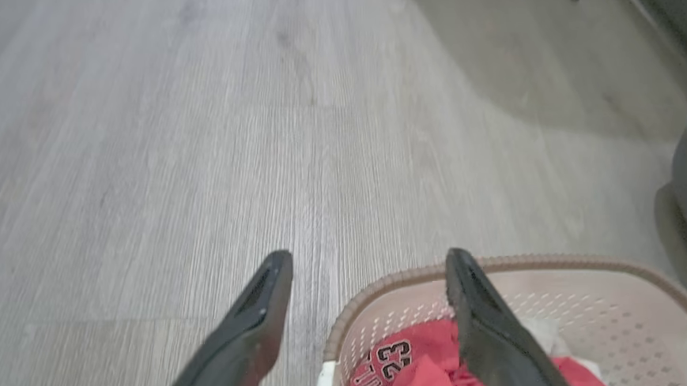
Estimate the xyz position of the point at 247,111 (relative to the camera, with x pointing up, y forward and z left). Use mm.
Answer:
(117, 573, 138)

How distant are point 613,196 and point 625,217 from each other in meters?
0.033

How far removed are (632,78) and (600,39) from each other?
0.369 ft

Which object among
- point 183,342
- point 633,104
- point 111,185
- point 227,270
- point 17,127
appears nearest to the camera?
point 183,342

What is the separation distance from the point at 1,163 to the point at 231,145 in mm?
284

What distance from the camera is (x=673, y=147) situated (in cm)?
55.9

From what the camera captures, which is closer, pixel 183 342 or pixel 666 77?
pixel 183 342

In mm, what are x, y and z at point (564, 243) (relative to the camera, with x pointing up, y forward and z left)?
(-64, 464, -282)

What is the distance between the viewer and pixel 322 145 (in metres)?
0.541

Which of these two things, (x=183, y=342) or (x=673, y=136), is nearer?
(x=183, y=342)

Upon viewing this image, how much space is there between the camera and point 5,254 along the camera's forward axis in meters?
0.445

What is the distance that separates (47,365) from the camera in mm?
380

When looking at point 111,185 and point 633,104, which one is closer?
point 111,185

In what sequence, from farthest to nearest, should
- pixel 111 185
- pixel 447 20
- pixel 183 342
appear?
pixel 447 20 → pixel 111 185 → pixel 183 342

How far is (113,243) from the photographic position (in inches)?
17.85

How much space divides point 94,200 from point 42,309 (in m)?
0.134

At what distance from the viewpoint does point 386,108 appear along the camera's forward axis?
58.6cm

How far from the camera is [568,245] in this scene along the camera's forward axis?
1.513 feet

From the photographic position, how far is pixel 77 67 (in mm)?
615

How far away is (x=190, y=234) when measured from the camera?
461 mm

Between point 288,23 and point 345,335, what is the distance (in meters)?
0.591

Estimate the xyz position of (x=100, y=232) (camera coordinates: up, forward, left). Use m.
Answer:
(-0.046, 0.461, 0.279)

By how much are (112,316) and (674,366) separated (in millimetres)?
518
